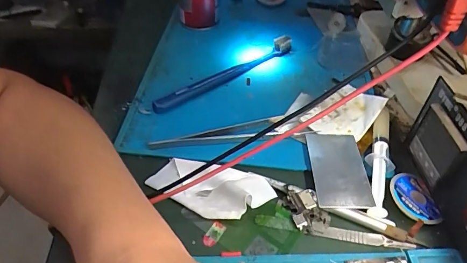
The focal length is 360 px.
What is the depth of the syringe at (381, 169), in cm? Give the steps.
Edge pixels: (380, 112), (385, 217)
Real size across the view ≈ 8.8 cm
Size in the image = √((385 − 380)² + (217 − 112)²) = 105 px
Depth = focal length × real size ÷ size in the image = 360 × 8.8 ÷ 105 = 30.2 cm
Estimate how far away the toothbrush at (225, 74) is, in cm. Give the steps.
Edge pixels: (153, 110), (291, 40)
Real size across the view ≈ 16.3 cm
Size in the image = √((291 − 153)² + (110 − 40)²) = 155 px
Depth = focal length × real size ÷ size in the image = 360 × 16.3 ÷ 155 = 37.9 cm
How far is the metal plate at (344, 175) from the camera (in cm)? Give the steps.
Edge pixels: (332, 134), (347, 208)
Real size across the view ≈ 6.4 cm
Size in the image = √((347 − 332)² + (208 − 134)²) = 76 px
Depth = focal length × real size ÷ size in the image = 360 × 6.4 ÷ 76 = 30.3 cm
